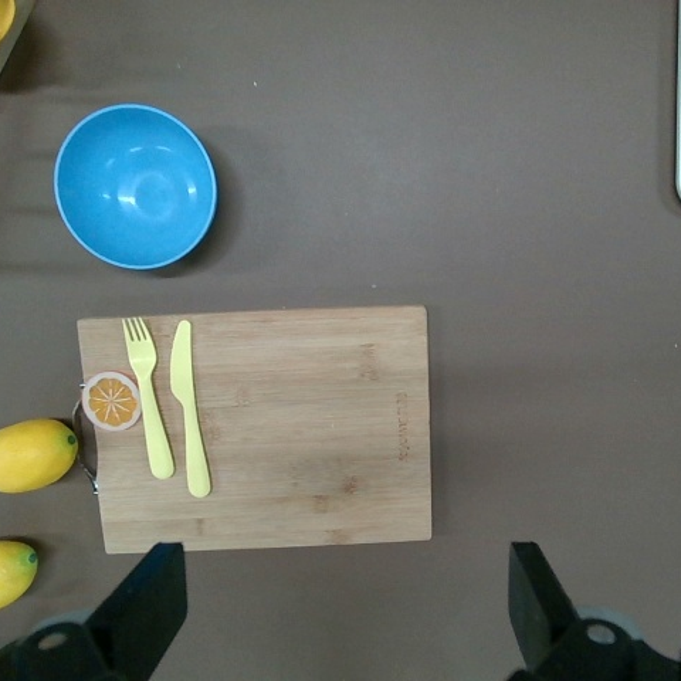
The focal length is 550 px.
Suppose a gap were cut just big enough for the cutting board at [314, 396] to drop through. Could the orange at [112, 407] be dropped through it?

yes

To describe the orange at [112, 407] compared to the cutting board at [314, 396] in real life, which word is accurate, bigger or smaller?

smaller

